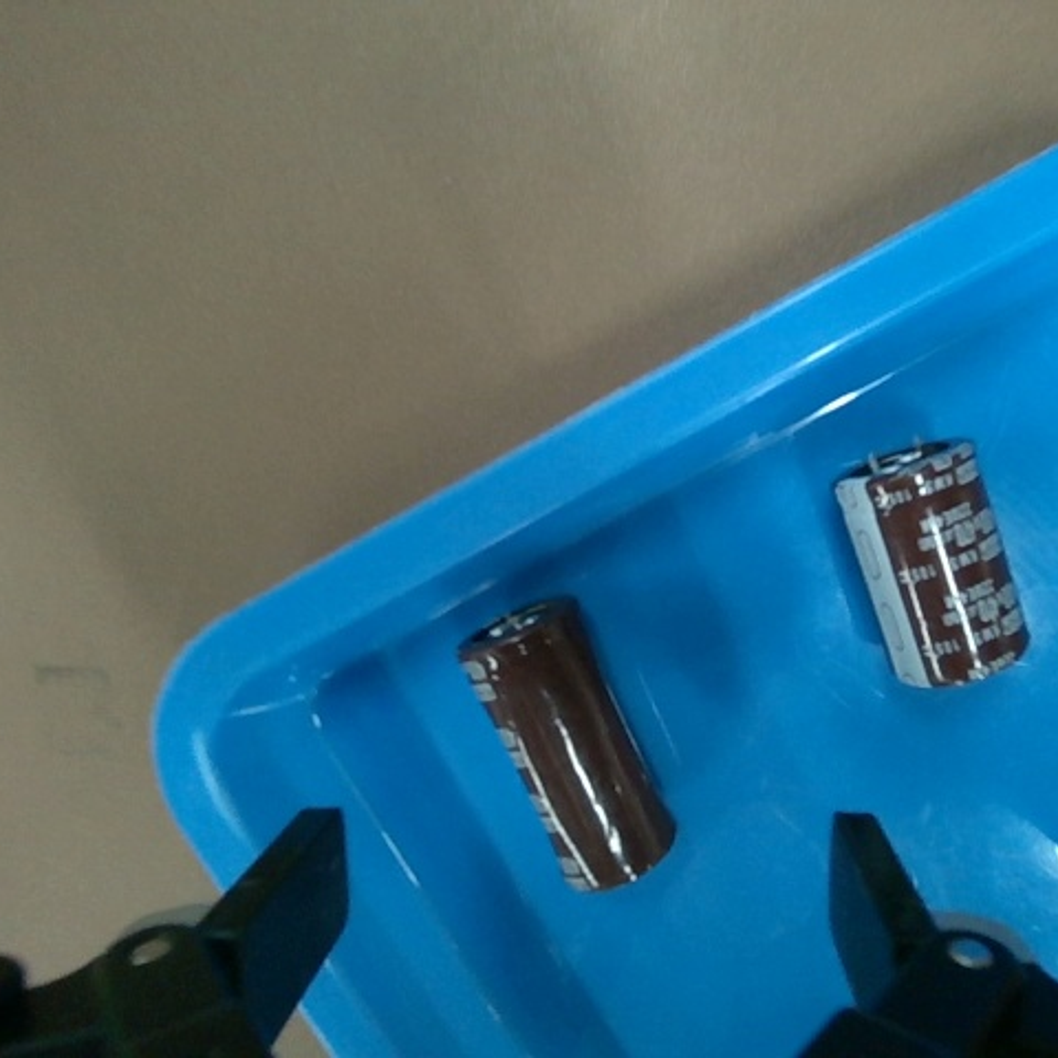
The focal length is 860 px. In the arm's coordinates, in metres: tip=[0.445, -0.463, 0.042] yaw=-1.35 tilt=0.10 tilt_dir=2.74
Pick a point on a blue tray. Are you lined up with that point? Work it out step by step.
Blue tray: at (594, 472)
Spot straight below the gripper: (600, 805)
Offset right in the picture ≈ 0.001 m
Offset up in the picture ≈ 0.074 m
Picture right, in the arm's axes = (cos(yaw), sin(yaw)) = (cos(-1.35), sin(-1.35)) = (0.219, -0.976)
Picture up, in the arm's axes = (-sin(yaw), cos(yaw)) = (0.976, 0.219)
Move = offset right · picture right + offset up · picture up = 0.001 · (0.219, -0.976) + 0.074 · (0.976, 0.219) = (0.072, 0.015) m
New position = tip + move = (0.445, -0.463) + (0.072, 0.015) = (0.517, -0.448) m
Distance to move = √(0.072² + 0.015²) = 0.074 m
Lined up (within 0.02 m)? 0.074 ≥ 0.02, so no
